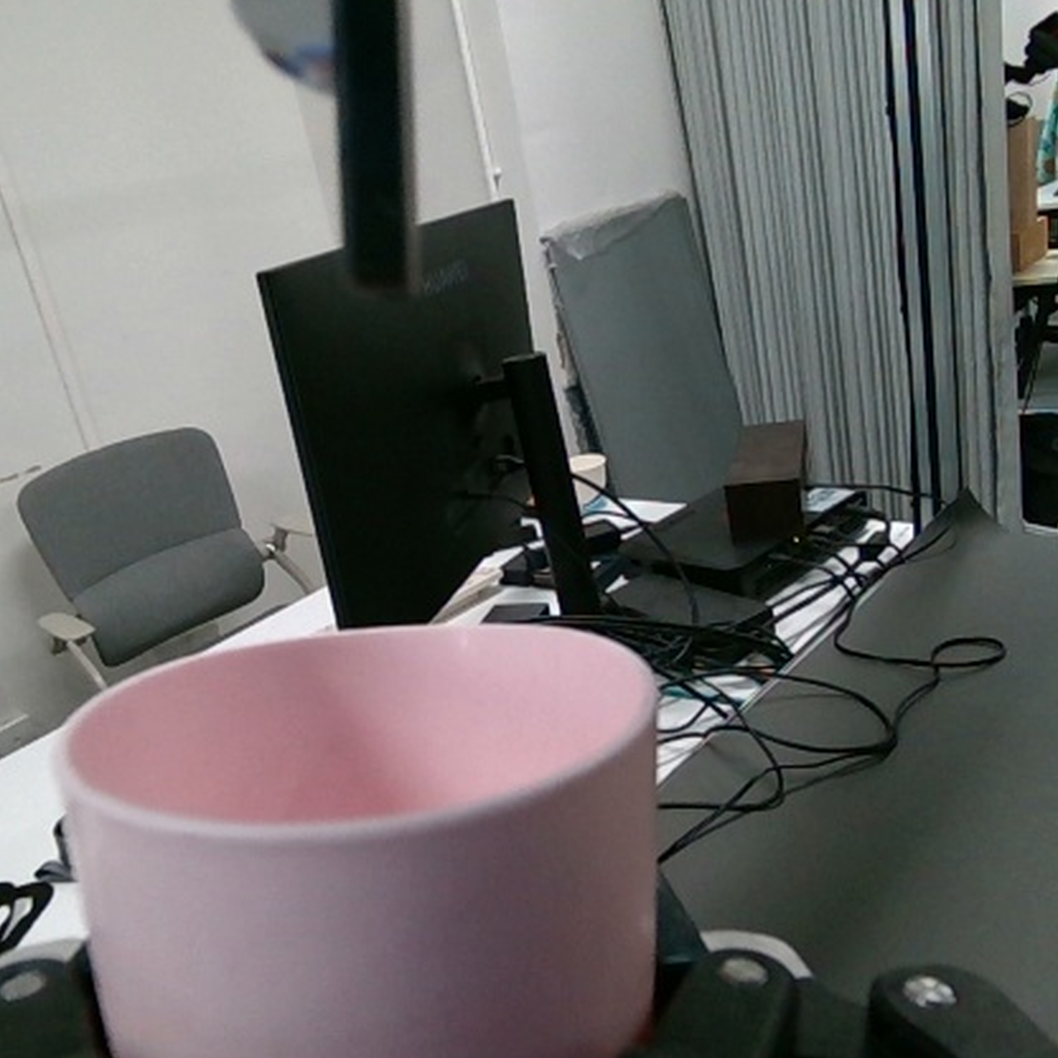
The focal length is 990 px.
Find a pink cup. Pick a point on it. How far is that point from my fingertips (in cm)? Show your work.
Where the fingertips would meet: pixel (414, 917), depth ~ 16.4 cm
Pink cup: pixel (362, 850), depth ~ 8.7 cm
Forward = object depth - fingertip depth = 8.7 - 16.4 = -7.7 cm
Right of the fingertips ~ 0.0 cm
Down from the fingertips ~ -3.5 cm
Straight-line distance = sqrt(forward**2 + right**2 + down**2) = sqrt((-7.7)**2 + 0.0**2 + (-3.5)**2) = 8.5 cm
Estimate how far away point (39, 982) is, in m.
0.113
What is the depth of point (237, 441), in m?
2.510
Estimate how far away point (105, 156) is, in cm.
221.3
